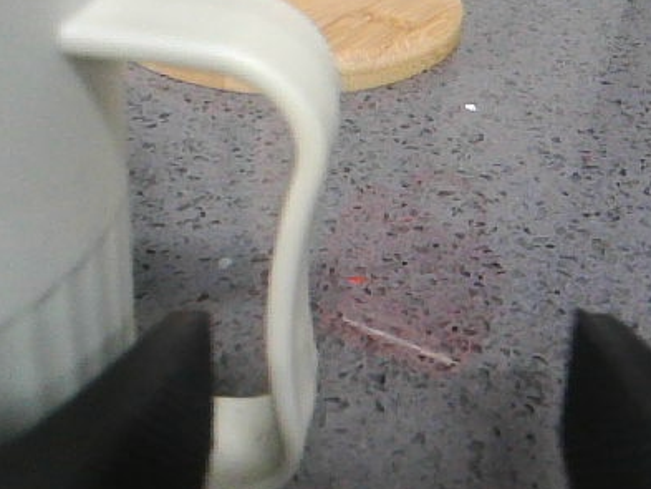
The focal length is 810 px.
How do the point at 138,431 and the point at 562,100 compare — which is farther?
the point at 562,100

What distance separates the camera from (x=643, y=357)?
9.5cm

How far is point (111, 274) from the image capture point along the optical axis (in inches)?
4.40

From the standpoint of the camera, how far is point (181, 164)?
0.712 ft

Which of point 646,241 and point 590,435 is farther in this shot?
point 646,241

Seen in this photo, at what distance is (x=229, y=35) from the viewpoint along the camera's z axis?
8.2 centimetres

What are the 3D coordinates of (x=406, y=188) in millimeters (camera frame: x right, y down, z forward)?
(21, -15, 213)

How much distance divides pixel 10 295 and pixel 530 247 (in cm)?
13.3

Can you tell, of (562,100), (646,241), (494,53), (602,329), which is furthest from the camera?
(494,53)

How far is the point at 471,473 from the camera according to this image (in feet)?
0.479

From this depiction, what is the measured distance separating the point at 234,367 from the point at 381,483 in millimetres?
37

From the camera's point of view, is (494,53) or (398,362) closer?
(398,362)

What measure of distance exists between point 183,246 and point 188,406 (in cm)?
8.4

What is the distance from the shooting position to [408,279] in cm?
18.5

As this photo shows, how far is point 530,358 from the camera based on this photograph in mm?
167

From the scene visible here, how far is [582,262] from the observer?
0.192 metres

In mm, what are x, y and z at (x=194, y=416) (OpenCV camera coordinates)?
(-17, 23, 114)

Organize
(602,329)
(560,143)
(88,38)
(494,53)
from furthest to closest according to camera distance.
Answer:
(494,53)
(560,143)
(602,329)
(88,38)

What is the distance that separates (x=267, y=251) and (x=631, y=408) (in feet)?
0.351

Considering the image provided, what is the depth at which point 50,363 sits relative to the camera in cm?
10.3

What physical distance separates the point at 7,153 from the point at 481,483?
99mm

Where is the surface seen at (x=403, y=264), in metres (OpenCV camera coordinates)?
(0.018, 0.005, 0.189)

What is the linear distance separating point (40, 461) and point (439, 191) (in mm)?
146
